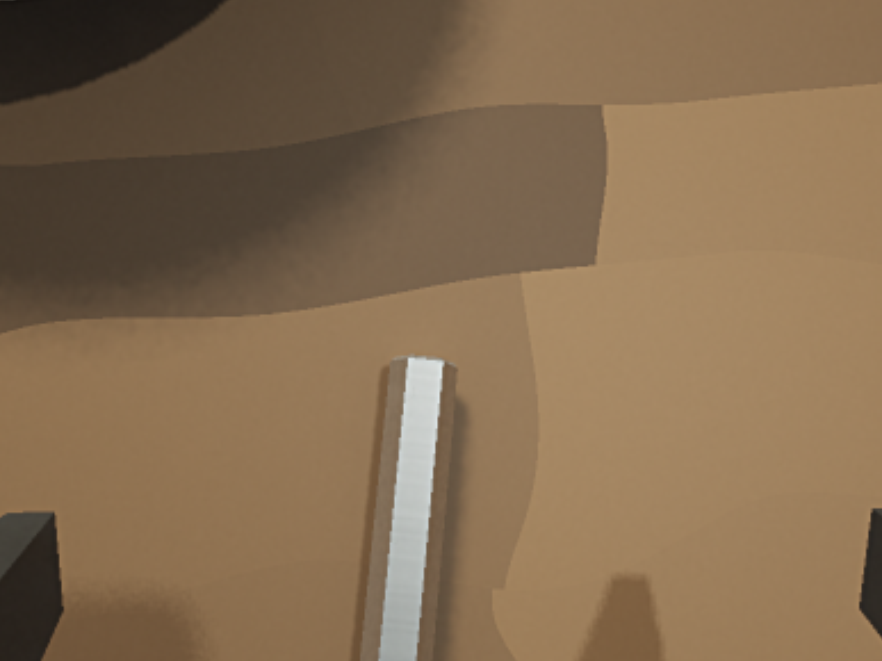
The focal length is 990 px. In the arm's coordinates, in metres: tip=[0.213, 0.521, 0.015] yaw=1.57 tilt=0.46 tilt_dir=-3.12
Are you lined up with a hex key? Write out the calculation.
Hex key: pixel (409, 637)
Where the gripper would land: (433, 548)
Offset right in the image ~ -0.004 m
Offset up in the image ~ -0.011 m
Image right, in the arm's axes = (cos(yaw), sin(yaw)) = (cos(1.57), sin(1.57)) = (0.001, 1.000)
Image up, in the arm's axes = (-sin(yaw), cos(yaw)) = (-1.000, 0.001)
Move = offset right * image right + offset up * image up = -0.004 * (0.001, 1.000) + (-0.011) * (-1.000, 0.001) = (0.011, -0.004) m
New position = tip + move = (0.213, 0.521) + (0.011, -0.004) = (0.224, 0.517) m
Length of the move = sqrt(0.011**2 + (-0.004)**2) = 0.012 m
Lined up (within 0.02 m)? 0.012 < 0.02, so yes
